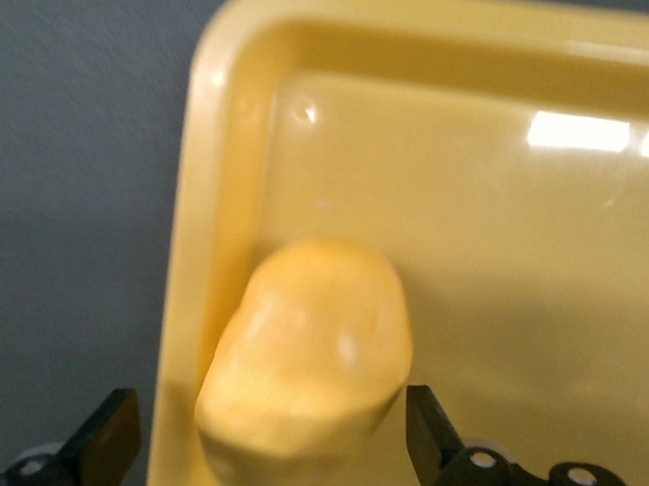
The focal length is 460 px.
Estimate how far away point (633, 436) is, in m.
0.189
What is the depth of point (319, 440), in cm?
14.2
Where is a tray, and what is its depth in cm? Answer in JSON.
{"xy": [488, 227], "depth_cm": 18.3}
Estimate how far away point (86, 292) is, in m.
0.197
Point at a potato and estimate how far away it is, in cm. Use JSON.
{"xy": [310, 369], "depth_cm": 14.1}
